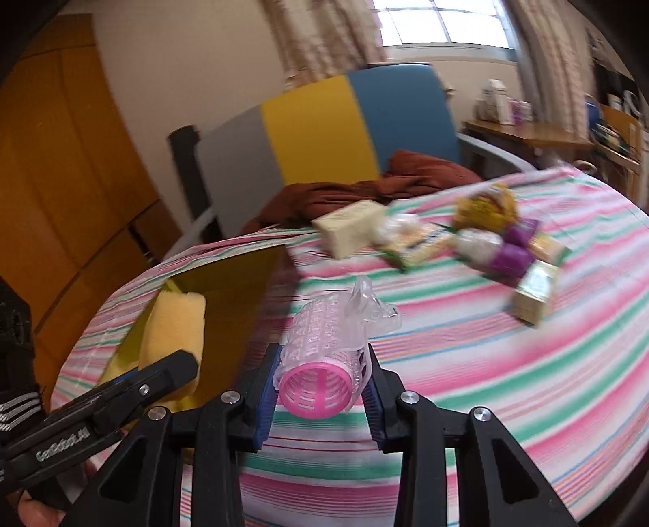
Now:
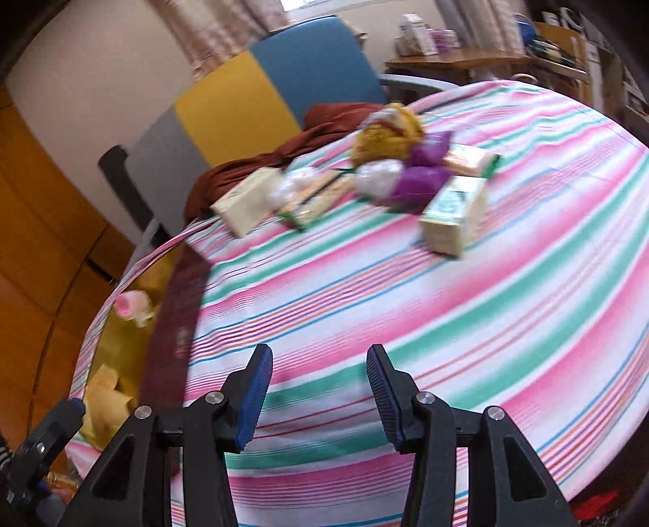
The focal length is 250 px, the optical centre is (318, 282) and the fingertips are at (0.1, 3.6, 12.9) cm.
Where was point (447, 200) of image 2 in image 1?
[536, 280]
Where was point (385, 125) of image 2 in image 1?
[493, 201]
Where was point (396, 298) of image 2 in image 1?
[486, 350]
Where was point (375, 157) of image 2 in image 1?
[477, 225]
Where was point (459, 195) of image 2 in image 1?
[546, 279]
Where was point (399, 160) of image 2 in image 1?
[498, 235]
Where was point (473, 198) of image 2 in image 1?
[552, 283]
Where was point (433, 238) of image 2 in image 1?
[521, 307]
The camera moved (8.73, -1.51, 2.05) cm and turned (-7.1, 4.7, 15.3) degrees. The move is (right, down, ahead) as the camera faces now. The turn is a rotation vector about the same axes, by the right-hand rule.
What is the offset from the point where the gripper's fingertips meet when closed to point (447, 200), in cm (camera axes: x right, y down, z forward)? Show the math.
In image 1: (536, 280)
Lens distortion: too large to triangulate
Depth ~ 16.6 cm
Right of the camera ~ 9.9 cm
Down from the camera ~ -6.4 cm
Offset = (right, down, depth) - fingertips = (9.9, -6.4, 16.6) - (0.1, 3.6, 12.9) = (9.8, -10.0, 3.7) cm
Between the fingers? no
